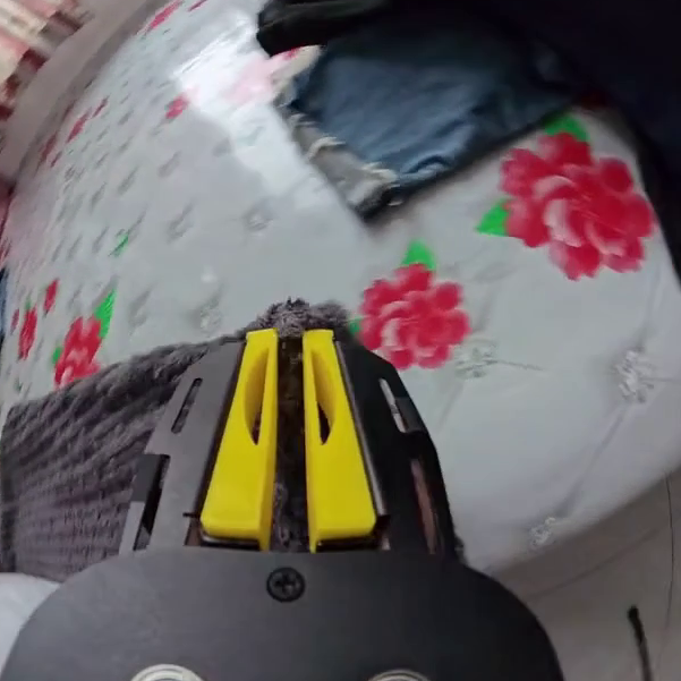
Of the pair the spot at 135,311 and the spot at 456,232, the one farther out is the spot at 135,311.
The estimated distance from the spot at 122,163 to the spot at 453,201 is fifty-nine centimetres.
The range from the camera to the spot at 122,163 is forty-six centimetres.
